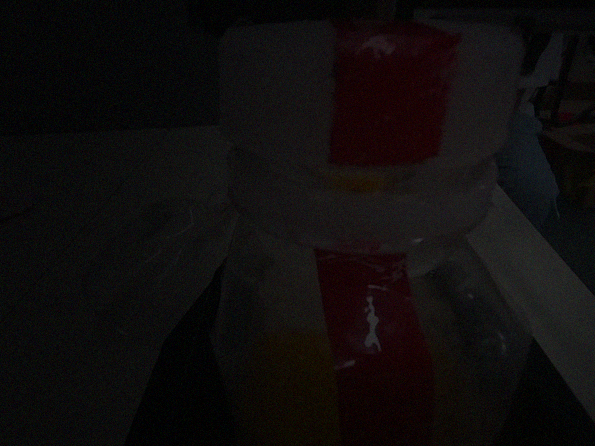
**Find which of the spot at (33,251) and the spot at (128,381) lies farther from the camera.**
The spot at (33,251)

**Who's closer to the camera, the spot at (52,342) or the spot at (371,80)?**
The spot at (371,80)

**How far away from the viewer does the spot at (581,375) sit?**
20.8cm

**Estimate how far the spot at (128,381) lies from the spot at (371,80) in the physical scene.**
22.0cm

